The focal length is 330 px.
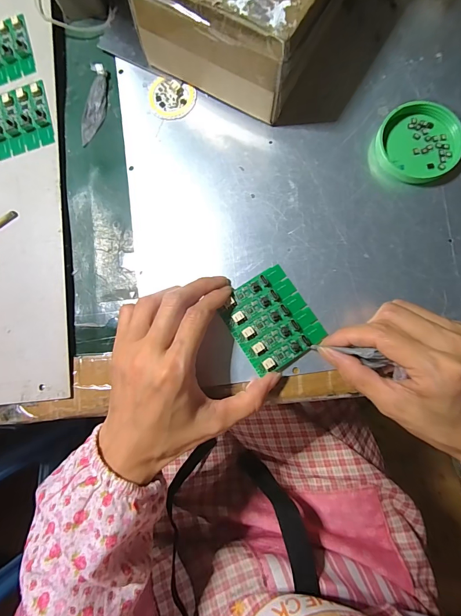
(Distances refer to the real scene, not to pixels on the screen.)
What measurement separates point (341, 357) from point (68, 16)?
393 millimetres

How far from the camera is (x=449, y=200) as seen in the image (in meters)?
0.267

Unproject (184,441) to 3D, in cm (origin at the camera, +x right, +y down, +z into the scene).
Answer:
(-3.2, 9.1, 23.3)

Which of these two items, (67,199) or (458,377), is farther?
(67,199)

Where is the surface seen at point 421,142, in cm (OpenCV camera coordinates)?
(15.7, -13.7, 26.9)

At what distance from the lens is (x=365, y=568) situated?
34.7 cm

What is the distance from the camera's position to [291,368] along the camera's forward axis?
0.264 m

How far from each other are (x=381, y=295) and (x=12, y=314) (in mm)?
304

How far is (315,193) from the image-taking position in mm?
273

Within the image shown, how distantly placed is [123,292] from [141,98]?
0.178 meters

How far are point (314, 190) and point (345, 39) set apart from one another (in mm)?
141

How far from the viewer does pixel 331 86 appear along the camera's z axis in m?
0.280

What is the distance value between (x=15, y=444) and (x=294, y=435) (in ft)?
2.025

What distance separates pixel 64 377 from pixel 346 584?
12.56 inches

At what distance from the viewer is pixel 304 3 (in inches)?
7.84

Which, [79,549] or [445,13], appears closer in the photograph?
[79,549]

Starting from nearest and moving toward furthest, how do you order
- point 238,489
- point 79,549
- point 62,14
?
point 79,549 < point 62,14 < point 238,489

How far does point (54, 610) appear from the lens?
22.2cm

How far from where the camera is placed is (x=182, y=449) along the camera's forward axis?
0.237 m

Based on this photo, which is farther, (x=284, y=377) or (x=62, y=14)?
(x=62, y=14)

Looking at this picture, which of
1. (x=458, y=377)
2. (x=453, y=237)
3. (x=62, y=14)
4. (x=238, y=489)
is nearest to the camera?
(x=458, y=377)

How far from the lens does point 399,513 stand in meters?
0.390

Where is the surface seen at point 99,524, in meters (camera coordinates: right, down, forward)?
(-0.083, 0.136, 0.215)
